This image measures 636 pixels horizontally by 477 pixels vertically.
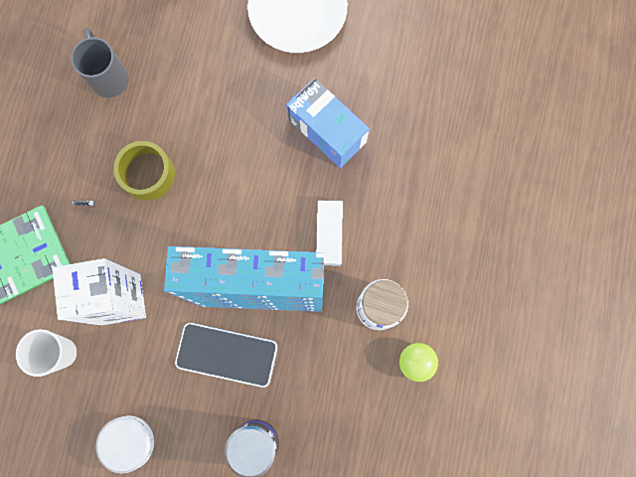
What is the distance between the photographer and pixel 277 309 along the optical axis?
1127 mm

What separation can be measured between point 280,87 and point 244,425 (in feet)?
1.90

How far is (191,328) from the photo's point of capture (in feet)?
3.69

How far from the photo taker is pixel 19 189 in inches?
46.21

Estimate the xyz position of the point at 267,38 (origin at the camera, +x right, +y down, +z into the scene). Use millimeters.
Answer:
(-88, -352, 1196)

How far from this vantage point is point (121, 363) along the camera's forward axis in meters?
1.12

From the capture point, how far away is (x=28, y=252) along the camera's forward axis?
1145 mm

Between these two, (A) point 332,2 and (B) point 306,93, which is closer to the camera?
(B) point 306,93

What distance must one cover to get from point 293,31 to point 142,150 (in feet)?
1.12

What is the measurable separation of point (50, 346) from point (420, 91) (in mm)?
764

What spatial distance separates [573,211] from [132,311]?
750mm

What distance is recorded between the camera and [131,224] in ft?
3.81

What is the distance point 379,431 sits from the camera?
3.619 feet

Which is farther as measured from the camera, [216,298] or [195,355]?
[195,355]

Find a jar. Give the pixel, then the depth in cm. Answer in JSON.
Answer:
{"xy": [382, 304], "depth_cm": 101.8}

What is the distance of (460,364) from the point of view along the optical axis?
1121 millimetres

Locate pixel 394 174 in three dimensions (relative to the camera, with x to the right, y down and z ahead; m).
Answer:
(0.131, -0.111, 1.175)

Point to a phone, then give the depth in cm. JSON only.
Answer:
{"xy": [227, 355], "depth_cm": 111.7}
